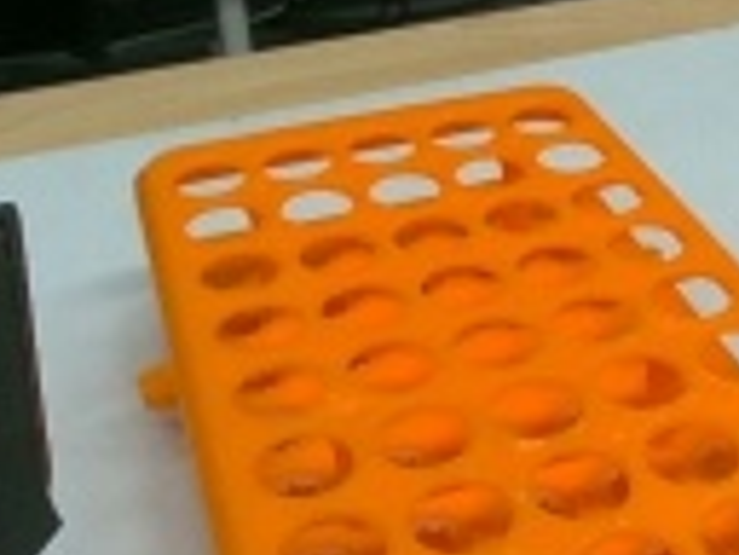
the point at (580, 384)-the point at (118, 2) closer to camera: The point at (580, 384).
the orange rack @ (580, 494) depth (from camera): 0.230m.
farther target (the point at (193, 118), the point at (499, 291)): The point at (193, 118).
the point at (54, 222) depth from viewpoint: 0.410m.
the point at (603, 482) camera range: 0.231m.
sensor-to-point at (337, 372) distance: 0.259m.
